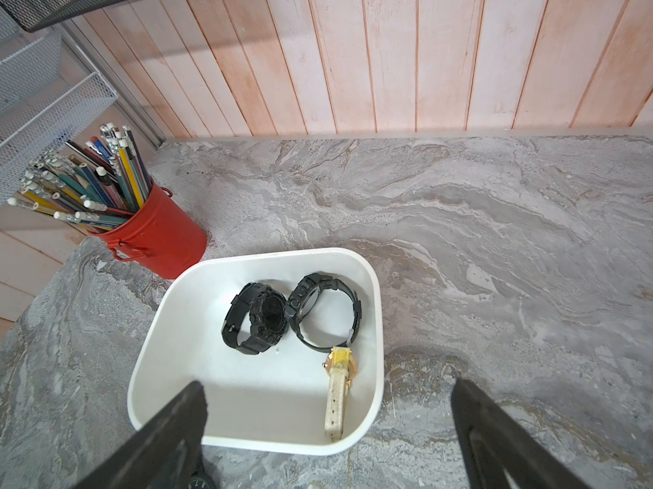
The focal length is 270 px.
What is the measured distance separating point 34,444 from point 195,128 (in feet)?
1.867

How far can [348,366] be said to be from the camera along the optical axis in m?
0.260

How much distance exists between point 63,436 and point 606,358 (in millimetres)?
588

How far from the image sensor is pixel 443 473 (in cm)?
22.7

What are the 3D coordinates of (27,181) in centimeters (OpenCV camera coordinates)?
(-29.3, -5.8, 27.4)

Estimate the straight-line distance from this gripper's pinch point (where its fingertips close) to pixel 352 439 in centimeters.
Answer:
13.4

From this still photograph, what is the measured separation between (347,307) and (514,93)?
0.346m

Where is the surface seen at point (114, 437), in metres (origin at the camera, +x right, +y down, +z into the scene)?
(-0.245, 0.208, 0.325)

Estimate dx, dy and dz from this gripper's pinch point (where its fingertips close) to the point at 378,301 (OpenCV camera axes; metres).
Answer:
(0.044, -0.002, 0.150)

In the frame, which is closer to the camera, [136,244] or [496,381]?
[496,381]

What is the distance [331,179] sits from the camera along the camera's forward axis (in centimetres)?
44.6

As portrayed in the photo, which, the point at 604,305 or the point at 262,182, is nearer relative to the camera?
the point at 604,305

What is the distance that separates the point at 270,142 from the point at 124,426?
46.3cm

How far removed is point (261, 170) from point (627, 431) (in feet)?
1.749

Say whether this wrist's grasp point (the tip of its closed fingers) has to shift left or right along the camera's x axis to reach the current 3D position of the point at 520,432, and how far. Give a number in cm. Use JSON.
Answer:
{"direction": "right", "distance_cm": 4.4}

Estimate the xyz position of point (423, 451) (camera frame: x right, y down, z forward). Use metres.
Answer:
(0.085, 0.167, 0.237)

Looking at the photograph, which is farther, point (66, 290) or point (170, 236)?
point (66, 290)

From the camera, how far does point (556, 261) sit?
28.4 cm

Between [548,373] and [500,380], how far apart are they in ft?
0.132

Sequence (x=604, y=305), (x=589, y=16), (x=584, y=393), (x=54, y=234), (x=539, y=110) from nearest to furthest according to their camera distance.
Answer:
(x=584, y=393)
(x=604, y=305)
(x=589, y=16)
(x=539, y=110)
(x=54, y=234)

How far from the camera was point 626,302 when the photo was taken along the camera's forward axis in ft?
0.817

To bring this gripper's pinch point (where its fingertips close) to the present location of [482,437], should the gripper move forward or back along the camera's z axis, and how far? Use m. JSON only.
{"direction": "back", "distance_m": 0.021}

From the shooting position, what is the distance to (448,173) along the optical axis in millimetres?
385

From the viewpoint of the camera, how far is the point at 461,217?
34.2 cm

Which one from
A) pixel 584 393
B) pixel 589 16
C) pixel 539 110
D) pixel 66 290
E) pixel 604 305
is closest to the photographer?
pixel 584 393

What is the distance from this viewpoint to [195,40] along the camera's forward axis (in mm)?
474

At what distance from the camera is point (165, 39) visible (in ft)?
1.621
